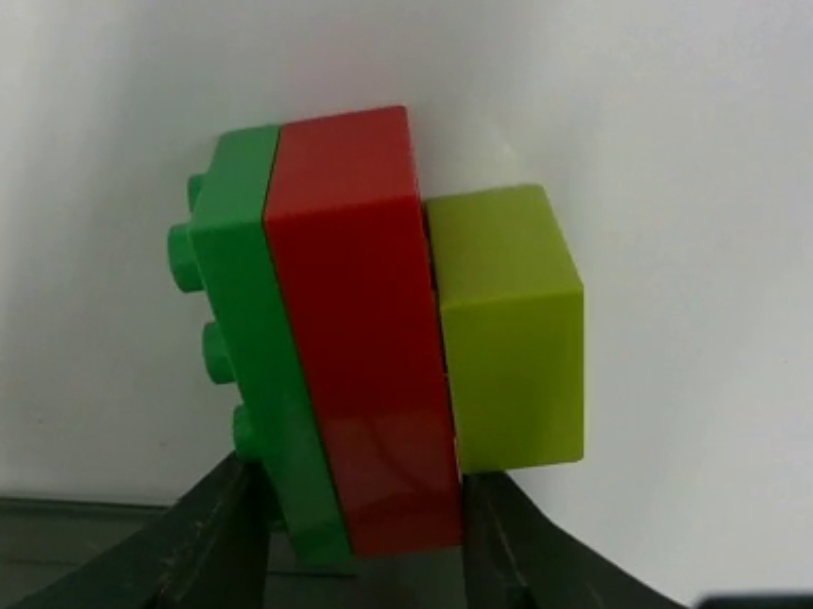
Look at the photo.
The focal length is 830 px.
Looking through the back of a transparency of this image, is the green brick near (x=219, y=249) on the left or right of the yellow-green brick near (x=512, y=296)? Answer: Right
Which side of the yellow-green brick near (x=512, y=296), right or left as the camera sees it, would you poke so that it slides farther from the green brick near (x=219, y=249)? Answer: Left
